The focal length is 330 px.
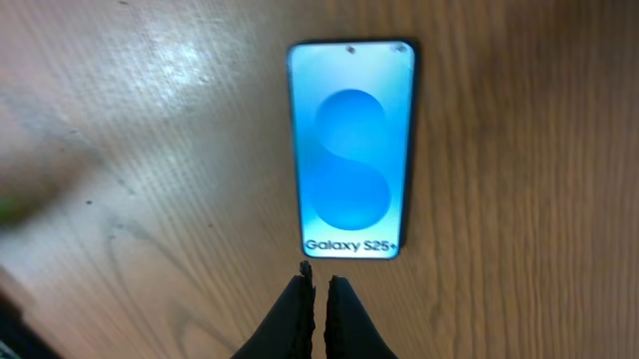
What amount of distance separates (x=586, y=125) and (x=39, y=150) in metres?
0.378

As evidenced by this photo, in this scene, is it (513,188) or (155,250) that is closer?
(513,188)

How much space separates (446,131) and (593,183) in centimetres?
11.2

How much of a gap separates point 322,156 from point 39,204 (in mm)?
234

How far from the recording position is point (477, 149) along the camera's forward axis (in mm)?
216

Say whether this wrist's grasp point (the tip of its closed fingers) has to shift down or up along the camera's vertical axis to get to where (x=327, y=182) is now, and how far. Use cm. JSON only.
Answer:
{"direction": "up", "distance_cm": 3.2}

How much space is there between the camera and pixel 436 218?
0.242 m

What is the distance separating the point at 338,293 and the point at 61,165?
0.259m

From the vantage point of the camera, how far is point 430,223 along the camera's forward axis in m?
0.245

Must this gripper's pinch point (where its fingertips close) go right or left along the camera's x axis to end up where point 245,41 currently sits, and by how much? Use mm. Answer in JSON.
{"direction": "left", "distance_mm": 45}

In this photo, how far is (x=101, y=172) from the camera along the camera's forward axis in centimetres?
24.2

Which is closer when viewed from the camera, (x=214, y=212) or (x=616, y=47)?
(x=616, y=47)

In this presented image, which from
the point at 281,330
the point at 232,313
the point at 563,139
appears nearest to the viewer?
the point at 281,330

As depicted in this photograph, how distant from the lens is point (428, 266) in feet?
0.863

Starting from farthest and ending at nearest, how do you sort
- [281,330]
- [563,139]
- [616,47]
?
[563,139]
[616,47]
[281,330]

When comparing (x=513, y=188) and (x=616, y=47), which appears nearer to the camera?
(x=616, y=47)

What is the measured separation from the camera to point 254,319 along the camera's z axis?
0.303m

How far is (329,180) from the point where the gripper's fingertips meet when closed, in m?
0.133

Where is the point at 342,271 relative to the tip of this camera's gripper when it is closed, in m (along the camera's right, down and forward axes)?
(0.019, 0.043, 0.176)

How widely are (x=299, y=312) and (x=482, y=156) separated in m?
0.190

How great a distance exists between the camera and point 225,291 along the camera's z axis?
0.289 metres

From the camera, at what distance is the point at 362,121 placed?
0.205 meters

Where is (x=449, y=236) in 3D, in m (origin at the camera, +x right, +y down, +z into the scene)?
(0.098, 0.044, 0.249)

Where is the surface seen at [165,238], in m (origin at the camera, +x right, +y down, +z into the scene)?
(-0.129, 0.049, 0.266)

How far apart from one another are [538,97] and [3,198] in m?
0.398

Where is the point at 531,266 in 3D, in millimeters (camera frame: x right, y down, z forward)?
(167, 69, 256)

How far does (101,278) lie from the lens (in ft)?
0.953
